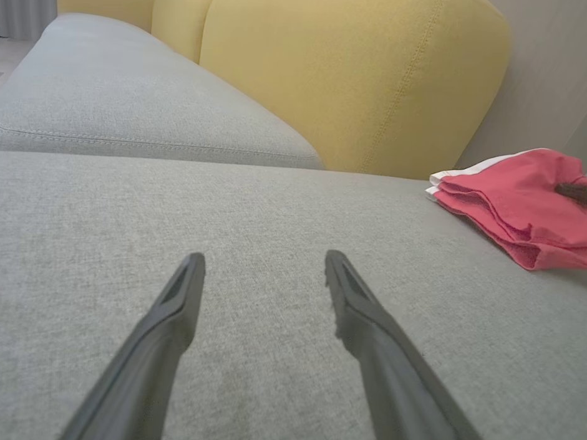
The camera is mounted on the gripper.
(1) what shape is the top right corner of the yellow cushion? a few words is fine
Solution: smooth and rounded
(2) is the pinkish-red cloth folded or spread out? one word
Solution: folded
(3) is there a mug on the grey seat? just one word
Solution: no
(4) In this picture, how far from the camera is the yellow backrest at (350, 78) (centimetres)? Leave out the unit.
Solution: 62.9
